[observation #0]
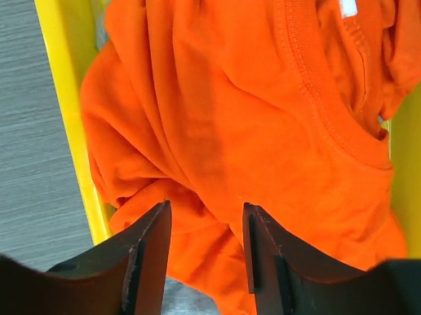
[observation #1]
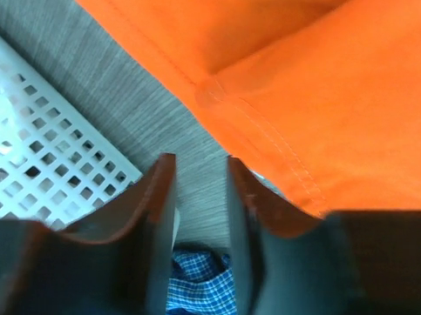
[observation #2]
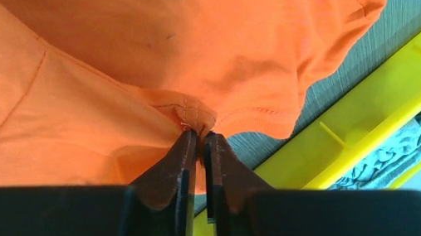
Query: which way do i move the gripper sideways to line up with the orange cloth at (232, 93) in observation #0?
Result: Right
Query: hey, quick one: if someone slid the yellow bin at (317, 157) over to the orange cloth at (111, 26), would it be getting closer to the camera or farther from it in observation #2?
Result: Closer
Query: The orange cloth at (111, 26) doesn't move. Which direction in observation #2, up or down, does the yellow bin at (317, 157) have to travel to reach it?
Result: Up
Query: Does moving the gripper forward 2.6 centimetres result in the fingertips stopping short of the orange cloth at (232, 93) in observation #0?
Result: Yes
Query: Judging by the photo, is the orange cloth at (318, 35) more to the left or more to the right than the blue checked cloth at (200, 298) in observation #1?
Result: Right
